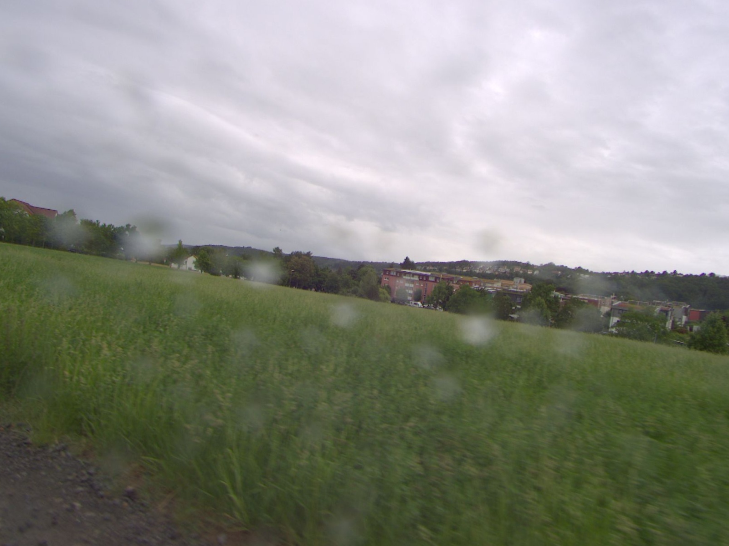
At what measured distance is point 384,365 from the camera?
6.76m

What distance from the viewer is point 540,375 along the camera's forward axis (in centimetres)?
679

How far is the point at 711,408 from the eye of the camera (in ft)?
20.9

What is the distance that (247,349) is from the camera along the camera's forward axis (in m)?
6.00

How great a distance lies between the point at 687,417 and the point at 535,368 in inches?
119

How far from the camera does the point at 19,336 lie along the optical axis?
5086mm

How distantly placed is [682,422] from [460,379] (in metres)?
2.75

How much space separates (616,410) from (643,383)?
2302mm

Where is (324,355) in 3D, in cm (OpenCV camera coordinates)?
(-60, 118, 665)

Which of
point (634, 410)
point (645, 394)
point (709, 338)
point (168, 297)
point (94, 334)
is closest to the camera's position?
point (634, 410)

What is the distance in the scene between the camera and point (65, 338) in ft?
17.0

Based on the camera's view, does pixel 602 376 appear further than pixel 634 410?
Yes

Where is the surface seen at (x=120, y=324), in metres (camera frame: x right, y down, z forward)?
(-3.42, 0.70, 6.31)

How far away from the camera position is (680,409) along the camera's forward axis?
234 inches

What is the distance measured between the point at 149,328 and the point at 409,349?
4228 mm

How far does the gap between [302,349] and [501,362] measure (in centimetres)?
348

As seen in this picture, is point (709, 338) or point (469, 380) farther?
point (709, 338)

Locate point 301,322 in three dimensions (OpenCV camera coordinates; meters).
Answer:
(-1.31, 1.00, 9.29)

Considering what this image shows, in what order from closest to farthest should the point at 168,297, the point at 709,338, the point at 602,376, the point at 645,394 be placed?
the point at 645,394
the point at 602,376
the point at 168,297
the point at 709,338

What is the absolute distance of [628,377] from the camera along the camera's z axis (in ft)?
25.4

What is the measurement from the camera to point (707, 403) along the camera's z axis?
21.0ft

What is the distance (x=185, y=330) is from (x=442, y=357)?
3.90 metres

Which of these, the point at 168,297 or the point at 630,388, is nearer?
the point at 630,388
